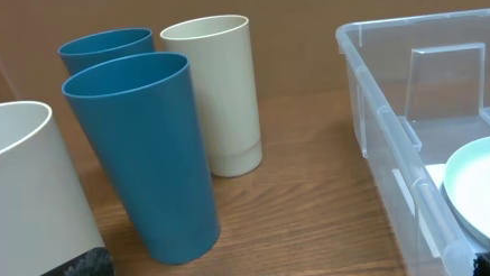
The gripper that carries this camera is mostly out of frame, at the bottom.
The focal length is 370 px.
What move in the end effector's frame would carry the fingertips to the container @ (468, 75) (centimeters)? right: 21.2 / down: 5.6 / forward: 36.5
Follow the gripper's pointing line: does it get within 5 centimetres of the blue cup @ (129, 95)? Nope
